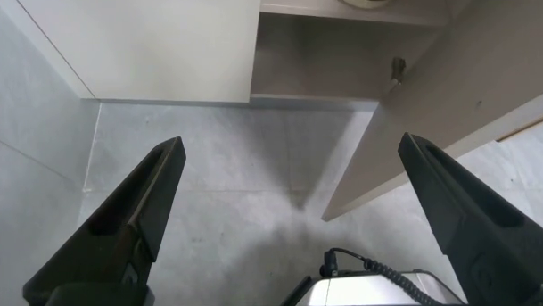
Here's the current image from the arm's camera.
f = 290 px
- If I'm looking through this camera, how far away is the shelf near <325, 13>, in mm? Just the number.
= 502
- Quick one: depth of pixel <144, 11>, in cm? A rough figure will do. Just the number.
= 47
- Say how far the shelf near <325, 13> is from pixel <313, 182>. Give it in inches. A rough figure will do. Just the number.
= 18
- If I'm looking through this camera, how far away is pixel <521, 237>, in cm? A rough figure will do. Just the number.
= 8
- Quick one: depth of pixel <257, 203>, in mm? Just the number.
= 778
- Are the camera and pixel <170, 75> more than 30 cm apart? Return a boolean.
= True
